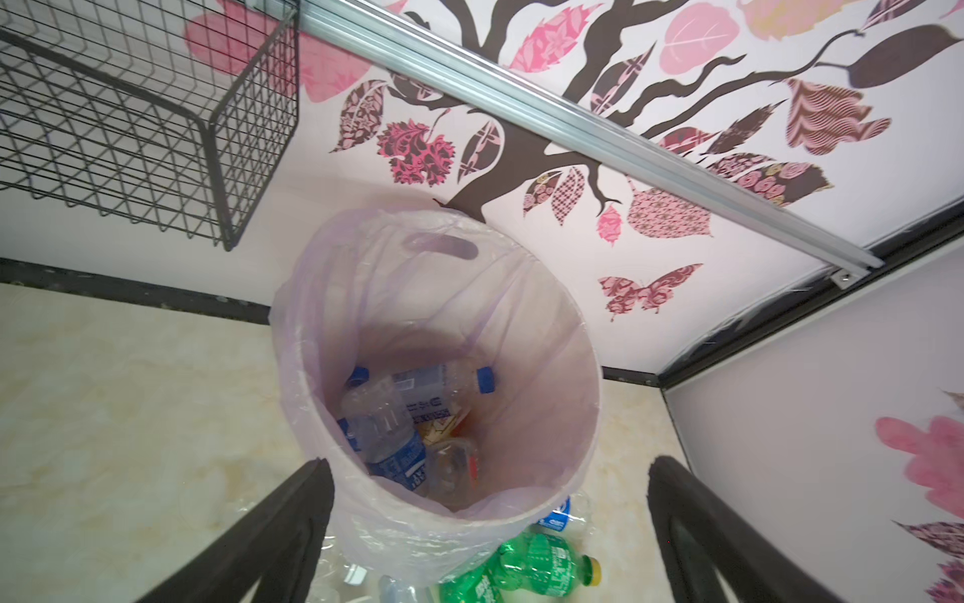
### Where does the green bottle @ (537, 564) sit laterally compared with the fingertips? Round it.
right by 7 centimetres

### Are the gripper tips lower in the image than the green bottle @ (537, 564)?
no

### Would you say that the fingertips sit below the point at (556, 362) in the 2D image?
yes

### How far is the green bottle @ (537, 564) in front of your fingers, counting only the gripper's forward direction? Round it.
approximately 17 centimetres

